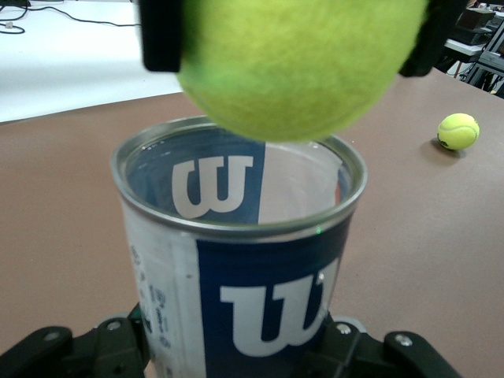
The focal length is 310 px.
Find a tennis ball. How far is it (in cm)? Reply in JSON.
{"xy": [277, 70], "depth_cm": 6.8}
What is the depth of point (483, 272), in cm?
36.2
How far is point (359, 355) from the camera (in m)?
0.104
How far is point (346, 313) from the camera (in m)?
0.294
